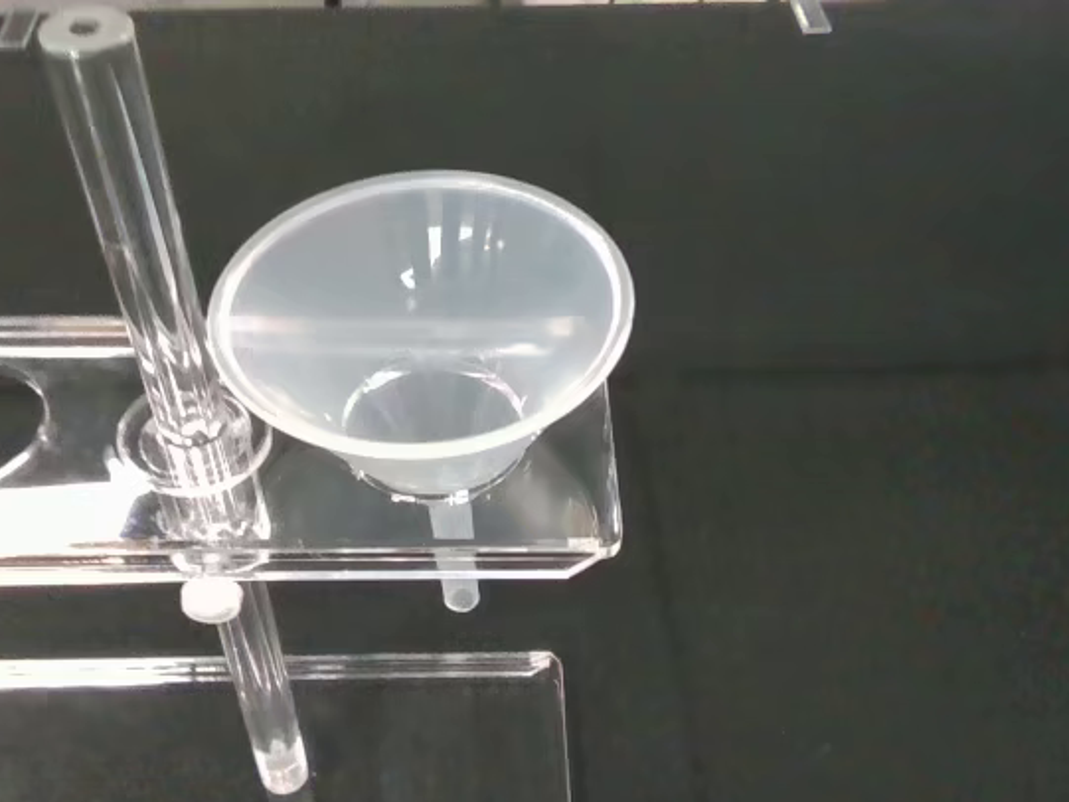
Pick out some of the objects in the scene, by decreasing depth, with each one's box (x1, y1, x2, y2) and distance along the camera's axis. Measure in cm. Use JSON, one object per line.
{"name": "translucent plastic funnel", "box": [209, 172, 634, 498], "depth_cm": 29.5}
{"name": "clear glass tube", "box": [40, 6, 308, 794], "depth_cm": 21.0}

